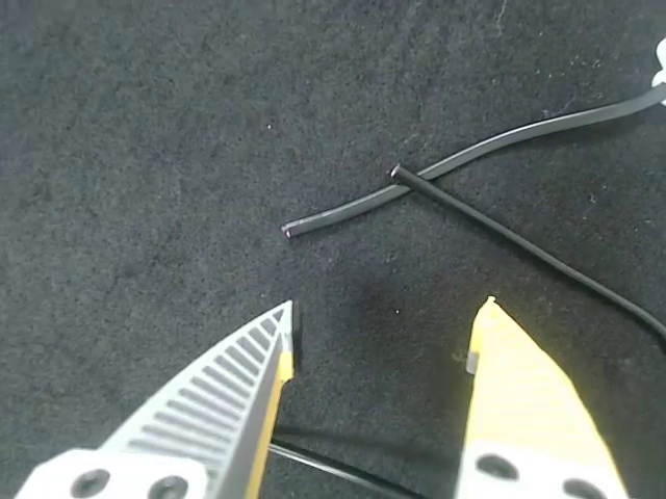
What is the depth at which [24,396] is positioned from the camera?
15.4 centimetres

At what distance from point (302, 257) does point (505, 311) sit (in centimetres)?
7.1

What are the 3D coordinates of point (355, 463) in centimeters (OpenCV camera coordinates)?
(1.1, 7.5, 16.3)

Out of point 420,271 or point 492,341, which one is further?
point 420,271

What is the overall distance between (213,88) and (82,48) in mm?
41

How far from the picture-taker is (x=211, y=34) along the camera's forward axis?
146 mm

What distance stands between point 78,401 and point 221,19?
0.130 m

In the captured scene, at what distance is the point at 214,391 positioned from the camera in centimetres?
9.5

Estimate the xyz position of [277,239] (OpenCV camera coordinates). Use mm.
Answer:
(-14, -1, 153)

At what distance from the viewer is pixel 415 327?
0.159 metres

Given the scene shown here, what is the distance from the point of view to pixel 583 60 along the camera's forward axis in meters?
0.153

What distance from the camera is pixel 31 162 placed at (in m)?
0.147

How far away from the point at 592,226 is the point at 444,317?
0.058 m

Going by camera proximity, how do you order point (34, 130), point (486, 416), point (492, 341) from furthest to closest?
point (34, 130) → point (492, 341) → point (486, 416)

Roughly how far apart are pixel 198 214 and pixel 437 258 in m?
0.079

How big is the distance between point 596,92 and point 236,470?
0.507ft

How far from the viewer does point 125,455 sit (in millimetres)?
76

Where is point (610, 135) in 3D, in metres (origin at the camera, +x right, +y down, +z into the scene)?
(0.095, -0.035, 0.156)

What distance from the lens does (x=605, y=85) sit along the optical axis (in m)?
0.154

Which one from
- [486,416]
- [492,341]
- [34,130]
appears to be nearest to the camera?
[486,416]

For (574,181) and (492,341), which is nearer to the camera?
(492,341)

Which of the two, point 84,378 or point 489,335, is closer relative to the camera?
point 489,335

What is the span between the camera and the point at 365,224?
0.506ft
